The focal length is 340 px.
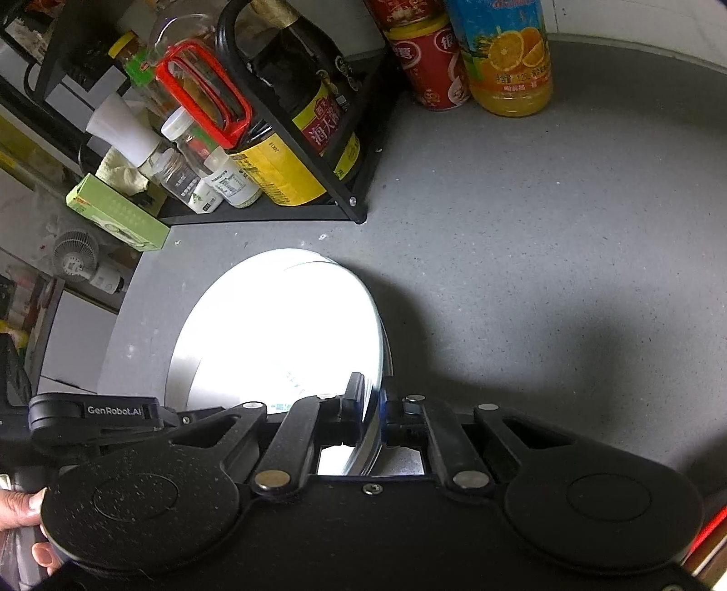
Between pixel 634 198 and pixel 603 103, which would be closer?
pixel 634 198

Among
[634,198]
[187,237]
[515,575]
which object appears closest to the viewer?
[515,575]

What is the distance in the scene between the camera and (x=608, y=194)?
0.609 feet

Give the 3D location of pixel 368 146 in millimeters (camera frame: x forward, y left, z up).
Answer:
(281, 4, 136)

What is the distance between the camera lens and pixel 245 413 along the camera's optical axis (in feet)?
0.271

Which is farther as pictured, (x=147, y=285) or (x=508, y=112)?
(x=147, y=285)

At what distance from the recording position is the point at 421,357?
20.2 centimetres

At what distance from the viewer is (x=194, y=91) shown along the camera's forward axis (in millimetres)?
182

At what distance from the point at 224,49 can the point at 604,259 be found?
0.820ft

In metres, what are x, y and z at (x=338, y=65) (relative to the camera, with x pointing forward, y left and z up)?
(0.247, 0.031, 0.206)

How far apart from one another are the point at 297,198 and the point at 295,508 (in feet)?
0.810

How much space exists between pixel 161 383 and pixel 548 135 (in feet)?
1.435

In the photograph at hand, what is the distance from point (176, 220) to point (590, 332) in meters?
0.468

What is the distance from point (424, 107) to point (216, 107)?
197 mm

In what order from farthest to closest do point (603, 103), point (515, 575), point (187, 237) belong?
point (187, 237) > point (603, 103) > point (515, 575)

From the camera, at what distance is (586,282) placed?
0.173m

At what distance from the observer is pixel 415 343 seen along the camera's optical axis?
0.207m

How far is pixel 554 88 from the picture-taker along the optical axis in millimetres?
239

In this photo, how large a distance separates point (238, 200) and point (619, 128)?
366 millimetres

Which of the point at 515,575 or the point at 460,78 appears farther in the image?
the point at 460,78

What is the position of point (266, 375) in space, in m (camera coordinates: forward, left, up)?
(0.211, 0.070, -0.049)

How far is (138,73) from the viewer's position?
0.214m

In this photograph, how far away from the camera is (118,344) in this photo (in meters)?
0.385
